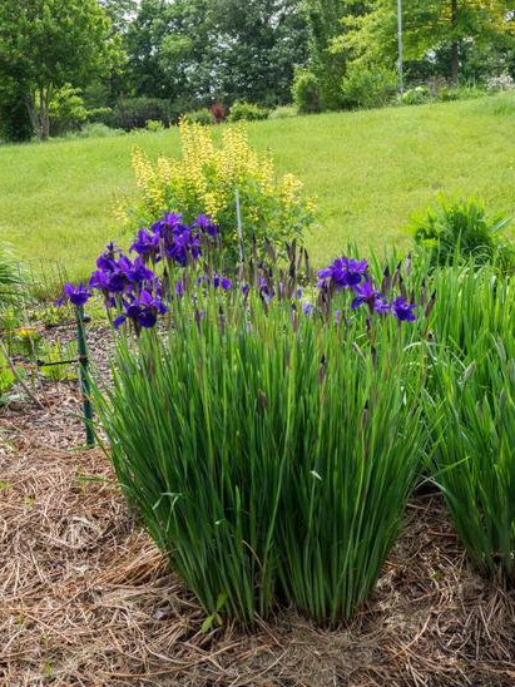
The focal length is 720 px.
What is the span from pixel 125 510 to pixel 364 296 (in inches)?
48.1

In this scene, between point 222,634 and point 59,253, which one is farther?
point 59,253

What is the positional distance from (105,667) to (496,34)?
2678cm

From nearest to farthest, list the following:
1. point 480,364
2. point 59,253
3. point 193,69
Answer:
1. point 480,364
2. point 59,253
3. point 193,69

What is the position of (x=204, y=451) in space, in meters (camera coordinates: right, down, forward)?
(-0.13, 0.27, 1.80)

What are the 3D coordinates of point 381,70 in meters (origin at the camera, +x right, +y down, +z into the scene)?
(3.83, -8.41, 22.11)

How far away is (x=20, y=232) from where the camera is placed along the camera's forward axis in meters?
9.41

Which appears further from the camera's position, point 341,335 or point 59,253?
point 59,253

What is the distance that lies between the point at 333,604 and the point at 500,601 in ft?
1.62

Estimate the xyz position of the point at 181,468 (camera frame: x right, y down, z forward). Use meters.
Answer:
(-0.19, 0.32, 1.82)

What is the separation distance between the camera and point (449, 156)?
1147 centimetres

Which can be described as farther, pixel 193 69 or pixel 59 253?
pixel 193 69

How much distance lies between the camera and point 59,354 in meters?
4.26

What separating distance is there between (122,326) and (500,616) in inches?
53.0

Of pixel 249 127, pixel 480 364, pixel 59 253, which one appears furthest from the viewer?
pixel 249 127

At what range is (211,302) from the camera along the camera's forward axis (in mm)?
1964

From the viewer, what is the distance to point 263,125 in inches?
610

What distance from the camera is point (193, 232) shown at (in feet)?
7.97

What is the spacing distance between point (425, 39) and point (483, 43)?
199cm

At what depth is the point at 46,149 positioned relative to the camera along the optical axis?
50.7 feet

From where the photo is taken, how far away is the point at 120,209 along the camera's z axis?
5615 mm

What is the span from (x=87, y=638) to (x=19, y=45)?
23561 mm

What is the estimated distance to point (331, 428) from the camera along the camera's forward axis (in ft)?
5.60
